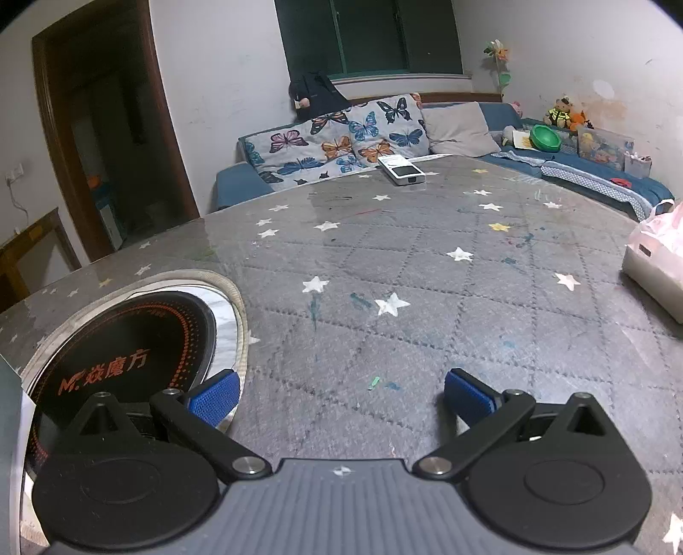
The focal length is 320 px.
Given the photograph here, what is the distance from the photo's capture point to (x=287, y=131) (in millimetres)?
1664

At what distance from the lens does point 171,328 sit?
25.0 cm

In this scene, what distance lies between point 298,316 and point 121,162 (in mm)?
3744

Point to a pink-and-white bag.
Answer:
[658,265]

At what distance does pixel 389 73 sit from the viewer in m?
2.54

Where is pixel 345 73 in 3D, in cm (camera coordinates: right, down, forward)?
(4.2, -206.4, 242.9)

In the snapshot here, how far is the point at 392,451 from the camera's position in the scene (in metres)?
0.13

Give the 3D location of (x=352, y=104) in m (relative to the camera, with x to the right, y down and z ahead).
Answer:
(0.077, -1.300, 1.882)

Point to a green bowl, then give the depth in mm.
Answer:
[544, 138], 1961 mm

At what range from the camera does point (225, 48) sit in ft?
4.73

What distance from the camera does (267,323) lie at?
223mm

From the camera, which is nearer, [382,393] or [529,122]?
[382,393]

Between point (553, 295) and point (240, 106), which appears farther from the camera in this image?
point (240, 106)

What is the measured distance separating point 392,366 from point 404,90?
3.15m

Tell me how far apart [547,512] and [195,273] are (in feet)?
1.15

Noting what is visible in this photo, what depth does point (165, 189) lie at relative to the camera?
299.6 cm

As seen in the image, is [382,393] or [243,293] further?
[243,293]

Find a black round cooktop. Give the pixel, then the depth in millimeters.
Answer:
(124, 350), 233 millimeters

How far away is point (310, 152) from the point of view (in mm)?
1700

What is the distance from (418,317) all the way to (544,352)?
0.08 m
